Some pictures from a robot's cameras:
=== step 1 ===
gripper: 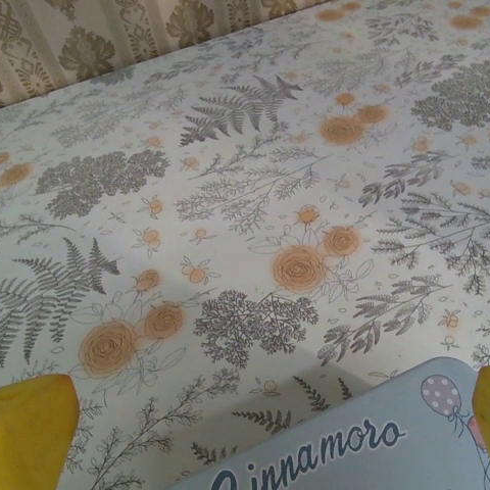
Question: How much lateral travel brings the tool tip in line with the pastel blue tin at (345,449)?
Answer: 29 mm right.

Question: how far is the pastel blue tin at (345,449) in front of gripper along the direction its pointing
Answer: Approx. 36 mm.

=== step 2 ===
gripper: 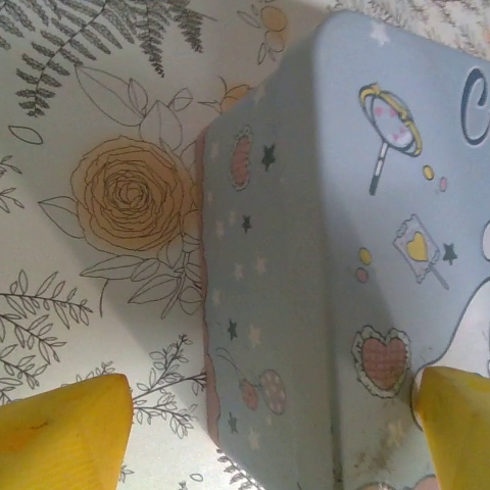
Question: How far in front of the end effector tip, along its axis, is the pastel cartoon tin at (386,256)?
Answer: Approx. 11 mm.

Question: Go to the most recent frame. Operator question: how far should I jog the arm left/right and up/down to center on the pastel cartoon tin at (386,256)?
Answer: 25 mm right; 30 mm up.

